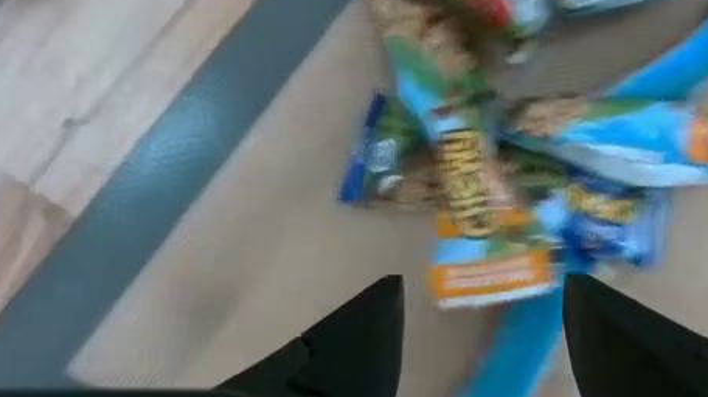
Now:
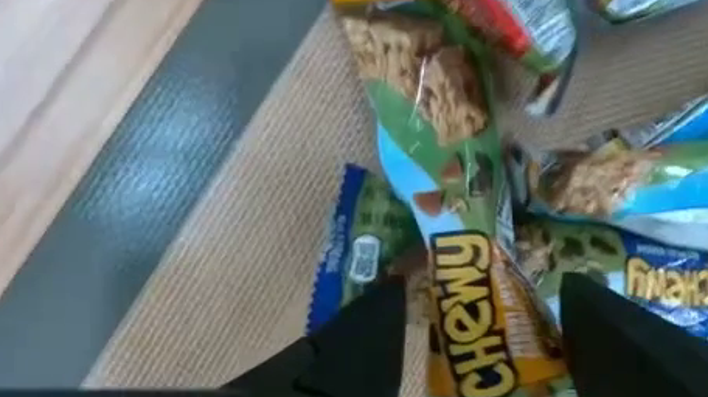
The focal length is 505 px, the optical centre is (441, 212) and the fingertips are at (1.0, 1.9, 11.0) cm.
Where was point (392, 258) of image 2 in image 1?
[404, 154]
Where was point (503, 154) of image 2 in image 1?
[487, 92]
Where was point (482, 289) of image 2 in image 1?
[475, 164]
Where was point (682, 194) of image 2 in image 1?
[609, 133]
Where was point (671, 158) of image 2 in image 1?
[602, 106]
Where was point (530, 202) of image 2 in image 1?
[503, 130]
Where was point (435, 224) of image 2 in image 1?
[443, 125]
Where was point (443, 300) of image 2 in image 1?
[447, 172]
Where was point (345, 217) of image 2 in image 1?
[369, 128]
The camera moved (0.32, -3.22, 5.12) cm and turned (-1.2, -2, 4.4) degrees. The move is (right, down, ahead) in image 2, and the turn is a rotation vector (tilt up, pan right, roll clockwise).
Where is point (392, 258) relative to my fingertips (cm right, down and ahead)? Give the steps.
Same point in image 1: (404, 154)
Lens distortion: small
Corrected for the turn = (404, 154) rotated by (1.2, 2, -4.4) degrees = (417, 146)
Disparity in y = 146 - 258 = -112 px
Pixels from centre = 146 - 212 = -66 px
Depth = (focal length * move down - pixels from centre * move ahead) / disparity = (505 * (-3.22) - (-66) * 5.12) / (-112) = (-1626.1 - (-337.92)) / (-112) = -1288.18 / (-112) = 11.5 cm
Right of the camera = (x - centre x) * depth / focal length = (392 - 441) * 11.5 / 505 = -1.1 cm
Down from the camera = (y - centre y) * depth / focal length = (258 - 212) * 11.5 / 505 = 1.0 cm
From the fingertips = (right, down, depth) - fingertips = (-1.1, 1.0, 11.5) - (1.0, 1.9, 11.0) = (-2.1, -0.9, 0.5) cm
Between the fingers? maybe
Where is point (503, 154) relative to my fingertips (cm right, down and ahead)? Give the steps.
Same point in image 1: (487, 92)
Lens distortion: small
Corrected for the turn = (487, 92) rotated by (1.2, 2, -4.4) degrees = (495, 76)
Disparity in y = 76 - 154 = -78 px
Pixels from centre = 76 - 212 = -136 px
Depth = (focal length * move down - pixels from centre * move ahead) / disparity = (505 * (-3.22) - (-136) * 5.12) / (-78) = (-1626.1 - (-696.32)) / (-78) = -929.78 / (-78) = 11.9 cm
Right of the camera = (x - centre x) * depth / focal length = (503 - 441) * 11.9 / 505 = 1.5 cm
Down from the camera = (y - centre y) * depth / focal length = (154 - 212) * 11.9 / 505 = -1.4 cm
From the fingertips = (right, down, depth) - fingertips = (1.5, -1.4, 11.9) - (1.0, 1.9, 11.0) = (0.5, -3.3, 0.9) cm
Between the fingers? no
